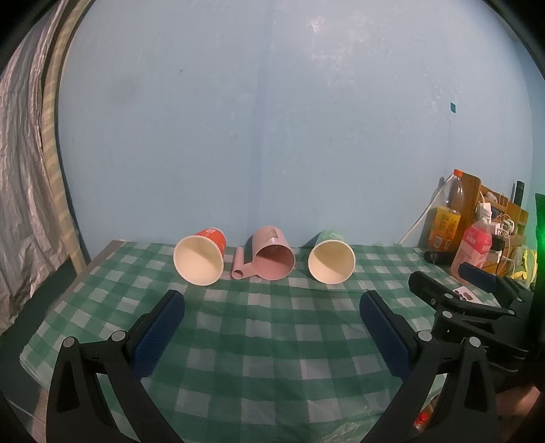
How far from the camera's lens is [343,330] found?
27.1cm

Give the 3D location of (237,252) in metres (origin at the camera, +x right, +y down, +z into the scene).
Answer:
(-0.067, 0.047, 0.422)

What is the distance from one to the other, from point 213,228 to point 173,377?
0.943 feet

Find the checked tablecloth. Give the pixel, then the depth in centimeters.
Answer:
[272,340], 24.9 centimeters

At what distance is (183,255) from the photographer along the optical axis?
0.34m

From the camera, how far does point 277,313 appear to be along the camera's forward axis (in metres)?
0.30

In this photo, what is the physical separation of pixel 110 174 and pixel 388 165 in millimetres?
672

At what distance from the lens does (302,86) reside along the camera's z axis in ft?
1.16

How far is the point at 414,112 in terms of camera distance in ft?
1.27

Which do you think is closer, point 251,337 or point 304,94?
point 251,337

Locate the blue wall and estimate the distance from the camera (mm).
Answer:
[272, 119], 379 mm

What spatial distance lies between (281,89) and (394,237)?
1.591 ft

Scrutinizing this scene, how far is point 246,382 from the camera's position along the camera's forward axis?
0.615ft

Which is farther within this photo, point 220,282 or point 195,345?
point 220,282

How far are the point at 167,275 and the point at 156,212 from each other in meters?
0.16

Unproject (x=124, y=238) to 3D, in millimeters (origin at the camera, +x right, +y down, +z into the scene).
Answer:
(-373, 23, 439)

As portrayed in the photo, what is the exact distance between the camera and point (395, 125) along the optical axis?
401 mm

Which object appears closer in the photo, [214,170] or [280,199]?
[214,170]

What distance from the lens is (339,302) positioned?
327 millimetres
